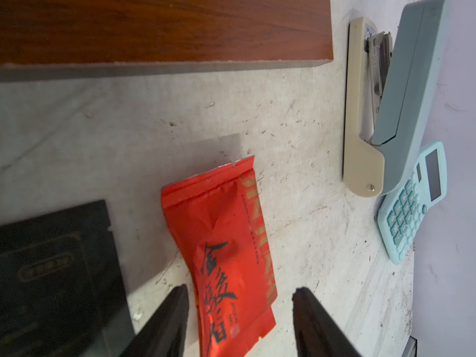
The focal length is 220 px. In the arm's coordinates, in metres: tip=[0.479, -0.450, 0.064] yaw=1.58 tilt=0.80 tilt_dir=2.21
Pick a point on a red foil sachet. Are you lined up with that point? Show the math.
Red foil sachet: pixel (223, 247)
Going straight down, the gripper lands at: (225, 286)
Error right in the picture ≈ -0.001 m
Error up in the picture ≈ 0.018 m
Picture right, in the arm's axes = (cos(yaw), sin(yaw)) = (cos(1.58), sin(1.58)) = (-0.009, 1.000)
Picture up, in the arm's axes = (-sin(yaw), cos(yaw)) = (-1.000, -0.009)
Move = error right · picture right + error up · picture up = -0.001 · (-0.009, 1.000) + 0.018 · (-1.000, -0.009) = (-0.018, -0.001) m
Goal = tip + move = (0.479, -0.450) + (-0.018, -0.001) = (0.461, -0.451) m
Length of the move = √((-0.018)² + (-0.001)²) = 0.018 m
Lined up (within 0.02 m)? 0.018 < 0.02, so yes
